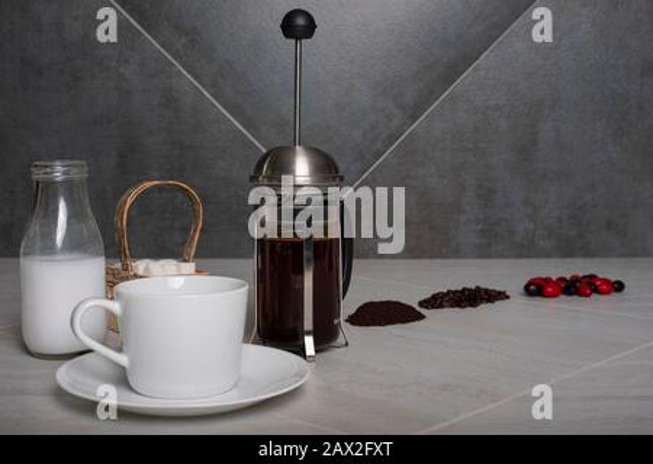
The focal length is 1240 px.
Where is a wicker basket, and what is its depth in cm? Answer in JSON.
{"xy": [124, 244], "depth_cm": 98.6}
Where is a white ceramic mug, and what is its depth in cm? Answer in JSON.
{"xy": [176, 334], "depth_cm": 80.5}
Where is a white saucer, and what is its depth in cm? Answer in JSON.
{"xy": [248, 389], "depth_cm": 83.2}
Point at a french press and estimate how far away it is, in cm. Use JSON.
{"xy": [296, 253], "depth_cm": 94.1}
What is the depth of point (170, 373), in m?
0.806
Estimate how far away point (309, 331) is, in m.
0.945
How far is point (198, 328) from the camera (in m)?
0.808
